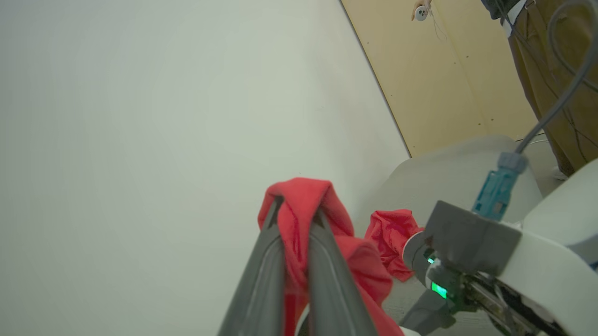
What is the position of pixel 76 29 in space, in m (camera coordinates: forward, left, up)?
(0.604, 0.640, 0.432)

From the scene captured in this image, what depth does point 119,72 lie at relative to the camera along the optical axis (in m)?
0.67

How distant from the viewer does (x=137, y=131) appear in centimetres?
67.2

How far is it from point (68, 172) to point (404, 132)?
1910 mm

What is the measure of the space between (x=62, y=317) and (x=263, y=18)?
4.367 ft

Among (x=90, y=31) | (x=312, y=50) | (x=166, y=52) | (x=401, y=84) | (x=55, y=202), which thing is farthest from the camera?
(x=401, y=84)

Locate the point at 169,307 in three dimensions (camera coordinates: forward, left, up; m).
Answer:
(0.629, 0.367, -0.366)

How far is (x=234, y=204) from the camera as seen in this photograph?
0.83 meters

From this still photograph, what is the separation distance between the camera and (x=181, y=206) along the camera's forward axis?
0.71m

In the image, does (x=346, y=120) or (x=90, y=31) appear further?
(x=346, y=120)

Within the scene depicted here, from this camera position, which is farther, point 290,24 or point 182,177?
point 290,24

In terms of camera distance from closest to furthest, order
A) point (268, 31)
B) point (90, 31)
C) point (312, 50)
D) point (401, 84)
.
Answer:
point (90, 31)
point (268, 31)
point (312, 50)
point (401, 84)

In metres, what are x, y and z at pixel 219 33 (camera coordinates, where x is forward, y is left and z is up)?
(0.919, 0.327, 0.602)

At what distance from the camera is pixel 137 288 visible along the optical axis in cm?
59.1

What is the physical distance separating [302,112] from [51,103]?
2.987ft

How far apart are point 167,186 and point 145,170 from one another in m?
0.07

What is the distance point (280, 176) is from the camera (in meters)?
0.97

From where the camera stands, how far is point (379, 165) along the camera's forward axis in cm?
155.8

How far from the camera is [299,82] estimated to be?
1190 millimetres

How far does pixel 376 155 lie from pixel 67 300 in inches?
61.75

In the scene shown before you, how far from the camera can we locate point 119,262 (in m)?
0.58

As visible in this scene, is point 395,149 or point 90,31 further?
point 395,149

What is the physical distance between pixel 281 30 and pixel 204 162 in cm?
86.2
